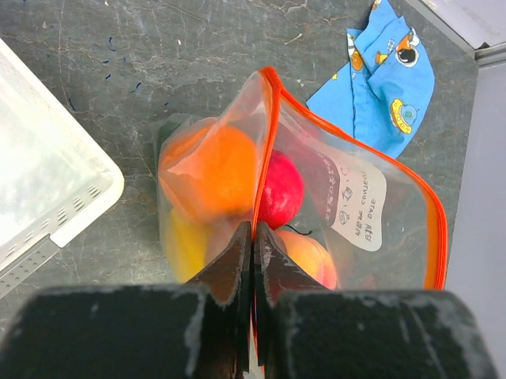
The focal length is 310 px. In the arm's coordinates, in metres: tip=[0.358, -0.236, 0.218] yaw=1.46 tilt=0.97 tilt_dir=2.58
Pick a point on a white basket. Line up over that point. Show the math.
White basket: at (60, 181)
Spot straight below the gripper: (149, 202)
Error right in the image ≈ -0.079 m
Error up in the image ≈ 0.023 m
Image right, in the arm's axes = (cos(yaw), sin(yaw)) = (cos(1.46), sin(1.46)) = (0.111, 0.994)
Image up, in the arm's axes = (-sin(yaw), cos(yaw)) = (-0.994, 0.111)
Move = error right × image right + error up × image up = -0.079 × (0.111, 0.994) + 0.023 × (-0.994, 0.111) = (-0.032, -0.076) m
New position = tip + move = (0.358, -0.236) + (-0.032, -0.076) = (0.326, -0.312) m
Length of the move = √((-0.032)² + (-0.076)²) = 0.082 m
Already lined up (within 0.02 m)? 0.082 ≥ 0.02, so no
